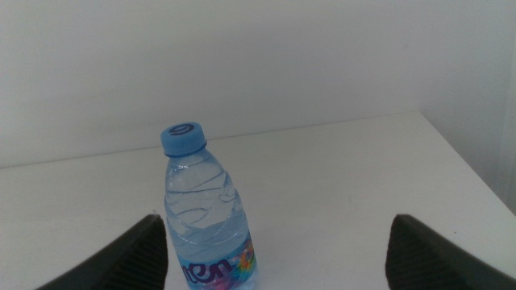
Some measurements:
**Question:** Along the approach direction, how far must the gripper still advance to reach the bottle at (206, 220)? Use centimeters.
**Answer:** 14.3 centimeters

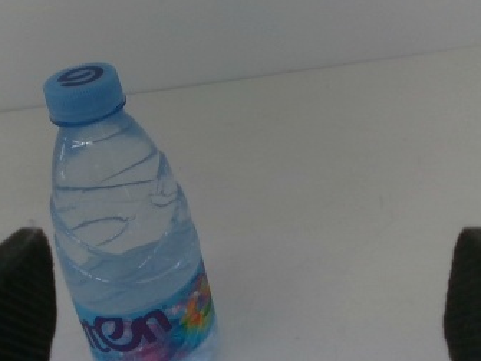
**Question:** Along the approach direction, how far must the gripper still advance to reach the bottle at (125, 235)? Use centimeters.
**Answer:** 14.2 centimeters

